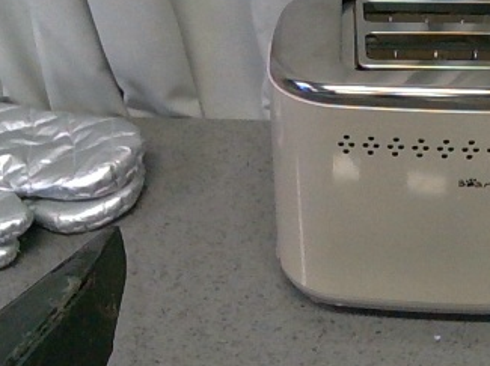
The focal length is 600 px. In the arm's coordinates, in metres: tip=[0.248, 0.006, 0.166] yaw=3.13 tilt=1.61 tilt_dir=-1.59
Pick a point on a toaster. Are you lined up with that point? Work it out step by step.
Toaster: pixel (477, 142)
Where the gripper would land if lowered straight down: below the picture
Error right in the picture ≈ 0.077 m
Error up in the picture ≈ 0.195 m
Picture right, in the arm's axes = (cos(yaw), sin(yaw)) = (cos(3.13), sin(3.13)) = (-1.000, 0.012)
Picture up, in the arm's axes = (-sin(yaw), cos(yaw)) = (-0.012, -1.000)
Move = error right × picture right + error up × picture up = 0.077 × (-1.000, 0.012) + 0.195 × (-0.012, -1.000) = (-0.079, -0.194) m
Target = tip + move = (0.248, 0.006) + (-0.079, -0.194) = (0.169, -0.188) m
Length of the move = √((-0.079)² + (-0.194)²) = 0.209 m
Lined up (within 0.02 m)? 0.209 ≥ 0.02, so no
